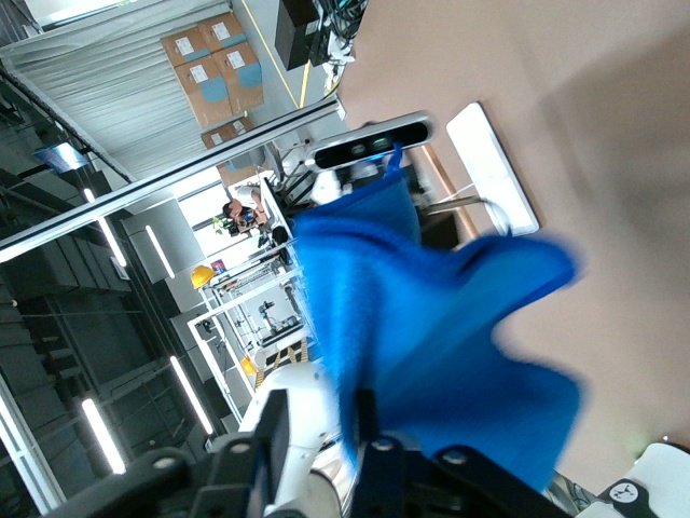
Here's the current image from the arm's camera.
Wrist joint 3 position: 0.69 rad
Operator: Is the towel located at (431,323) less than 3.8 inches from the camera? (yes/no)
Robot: No.
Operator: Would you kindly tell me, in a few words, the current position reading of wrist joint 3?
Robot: 0.69 rad
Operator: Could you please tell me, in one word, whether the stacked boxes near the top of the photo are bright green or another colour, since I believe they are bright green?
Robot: Brown
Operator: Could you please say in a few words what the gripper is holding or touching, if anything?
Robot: A piece of blue fabric
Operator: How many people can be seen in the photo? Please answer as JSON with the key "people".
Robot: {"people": 1}
